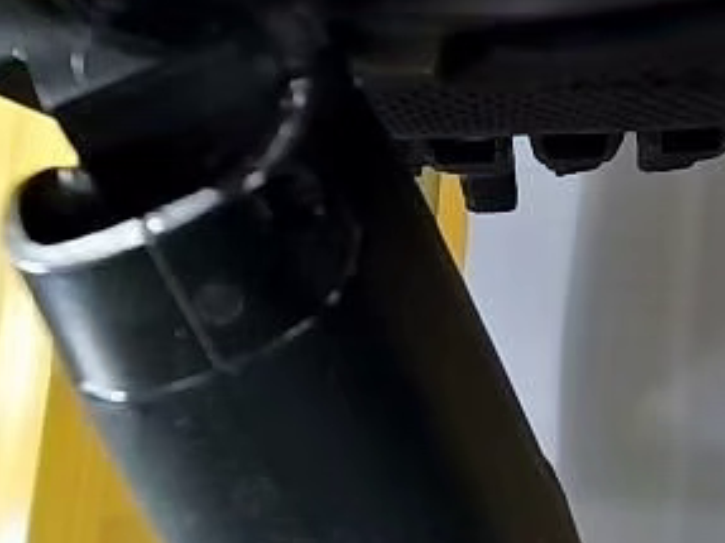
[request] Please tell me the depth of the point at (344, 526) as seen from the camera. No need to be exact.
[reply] Around 0.07 meters.
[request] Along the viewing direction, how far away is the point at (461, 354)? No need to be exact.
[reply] Around 0.07 meters.
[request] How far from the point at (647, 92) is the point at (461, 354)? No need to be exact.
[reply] Around 0.03 meters.
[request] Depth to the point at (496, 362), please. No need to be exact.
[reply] Around 0.08 meters.
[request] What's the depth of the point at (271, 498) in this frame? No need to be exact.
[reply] Around 0.06 meters.
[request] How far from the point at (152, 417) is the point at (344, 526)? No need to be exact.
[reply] Around 0.02 meters.
